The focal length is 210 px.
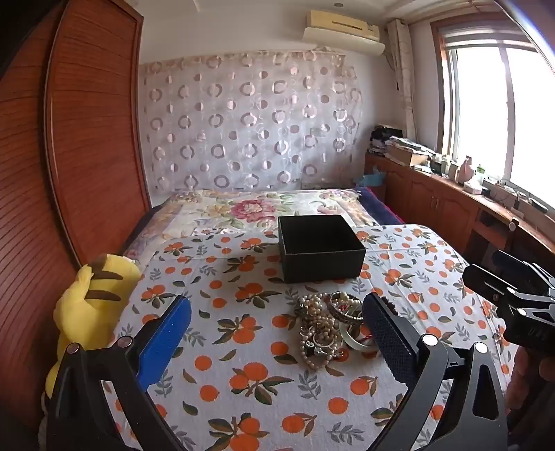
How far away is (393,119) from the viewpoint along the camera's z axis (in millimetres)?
1888

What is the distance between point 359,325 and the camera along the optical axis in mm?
251

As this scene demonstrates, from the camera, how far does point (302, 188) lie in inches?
88.99

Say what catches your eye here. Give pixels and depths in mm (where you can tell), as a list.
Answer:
- wooden wardrobe [69, 139]
- cluttered wooden cabinet [451, 194]: 1082 mm
- floral quilt [264, 208]: 1256 mm
- yellow plush toy [92, 305]

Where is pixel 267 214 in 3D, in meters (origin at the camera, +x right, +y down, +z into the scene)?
(-0.053, -0.118, 1.185)

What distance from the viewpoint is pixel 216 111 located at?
1.75 m

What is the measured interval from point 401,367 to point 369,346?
0.19 meters

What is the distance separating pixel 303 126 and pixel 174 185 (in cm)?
146.7

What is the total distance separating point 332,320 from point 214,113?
2.10m

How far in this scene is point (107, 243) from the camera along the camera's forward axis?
29.52 inches

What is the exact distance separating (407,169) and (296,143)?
110.7cm

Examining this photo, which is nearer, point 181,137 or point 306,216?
point 306,216

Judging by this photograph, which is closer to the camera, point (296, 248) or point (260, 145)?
point (296, 248)

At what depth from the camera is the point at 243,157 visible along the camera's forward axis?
202.5cm

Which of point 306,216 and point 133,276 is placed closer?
point 306,216

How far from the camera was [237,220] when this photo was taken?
1.14 metres

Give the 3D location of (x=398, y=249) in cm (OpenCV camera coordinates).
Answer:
(25.6, 2.9, 40.0)

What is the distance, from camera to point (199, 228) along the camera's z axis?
3.401ft
